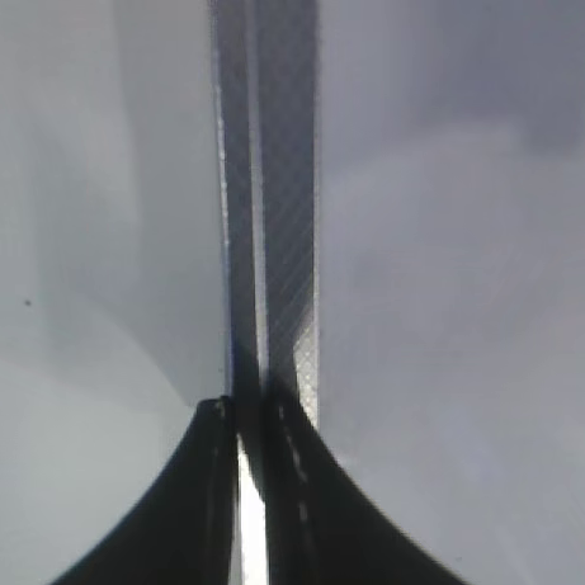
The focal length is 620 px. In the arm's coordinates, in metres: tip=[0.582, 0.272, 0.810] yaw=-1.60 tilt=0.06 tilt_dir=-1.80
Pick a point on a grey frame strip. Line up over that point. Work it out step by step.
Grey frame strip: at (282, 190)
Spot straight below the gripper: (252, 465)
Error right in the picture ≈ 0.003 m
Error up in the picture ≈ 0.054 m
Picture right, in the arm's axes = (cos(yaw), sin(yaw)) = (cos(-1.60), sin(-1.60)) = (-0.029, -1.000)
Picture up, in the arm's axes = (-sin(yaw), cos(yaw)) = (1.000, -0.029)
Move = error right * picture right + error up * picture up = 0.003 * (-0.029, -1.000) + 0.054 * (1.000, -0.029) = (0.054, -0.005) m
New position = tip + move = (0.582, 0.272) + (0.054, -0.005) = (0.636, 0.267) m
Length of the move = sqrt(0.054^2 + (-0.005)^2) = 0.054 m
Already lined up (within 0.02 m)? 0.054 >= 0.02, so no
